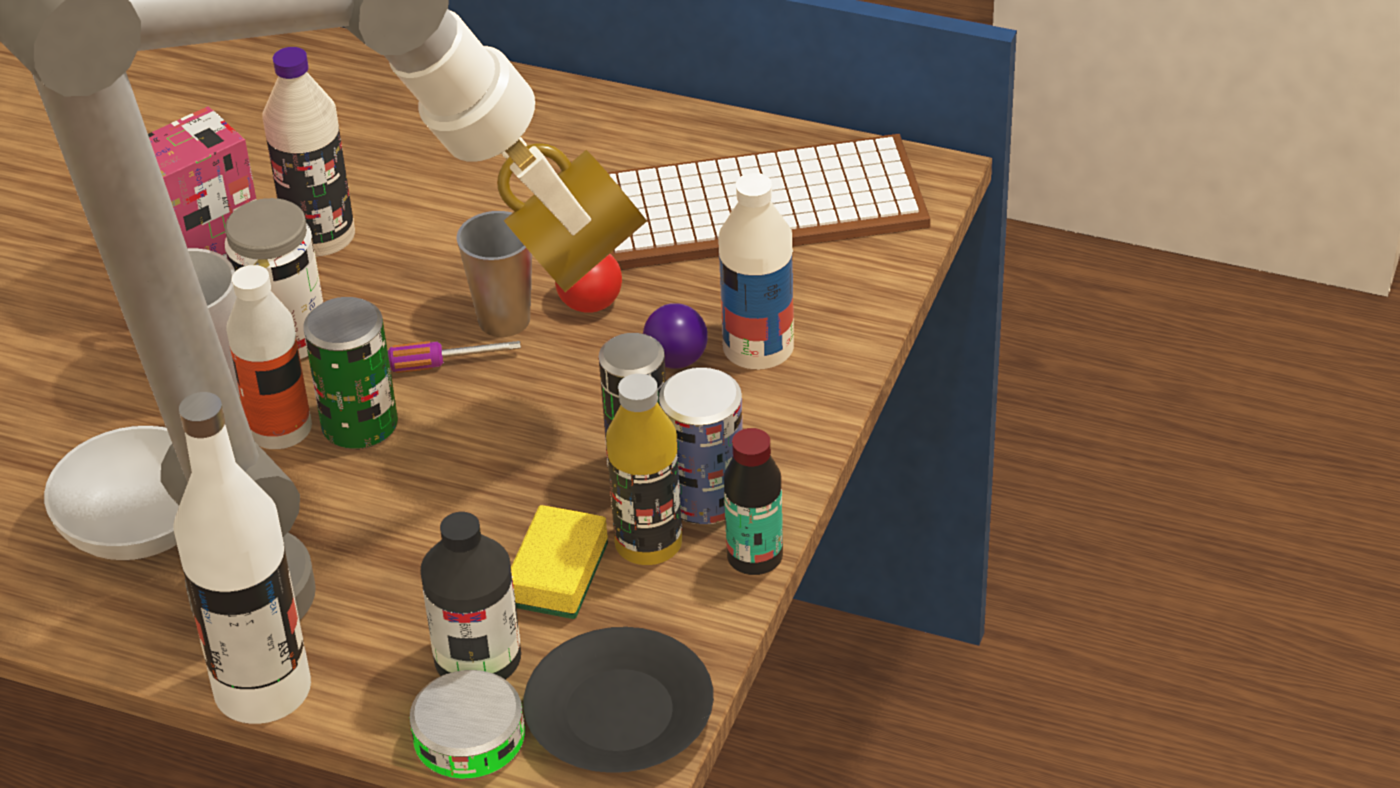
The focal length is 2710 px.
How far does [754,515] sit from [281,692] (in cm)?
39.2

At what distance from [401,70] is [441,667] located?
1.528 feet

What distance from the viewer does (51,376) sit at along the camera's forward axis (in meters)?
2.39

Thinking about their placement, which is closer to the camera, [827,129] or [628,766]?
[628,766]

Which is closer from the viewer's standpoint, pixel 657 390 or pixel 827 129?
pixel 657 390

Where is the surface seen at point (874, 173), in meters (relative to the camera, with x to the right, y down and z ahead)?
(0.163, -0.206, 2.534)

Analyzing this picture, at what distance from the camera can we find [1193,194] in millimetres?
3464

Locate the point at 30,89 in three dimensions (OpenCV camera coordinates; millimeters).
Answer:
(-669, -304, 2707)

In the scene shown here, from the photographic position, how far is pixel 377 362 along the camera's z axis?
2.26m

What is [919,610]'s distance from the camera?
3054 mm

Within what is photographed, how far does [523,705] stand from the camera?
207.3cm

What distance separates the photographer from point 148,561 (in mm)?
2223

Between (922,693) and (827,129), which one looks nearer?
(827,129)

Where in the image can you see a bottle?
(237,576)

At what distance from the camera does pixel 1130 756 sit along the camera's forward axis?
115.51 inches

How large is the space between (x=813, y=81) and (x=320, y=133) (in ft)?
1.61

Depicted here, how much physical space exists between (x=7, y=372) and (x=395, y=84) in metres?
0.52

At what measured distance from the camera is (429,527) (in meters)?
2.24
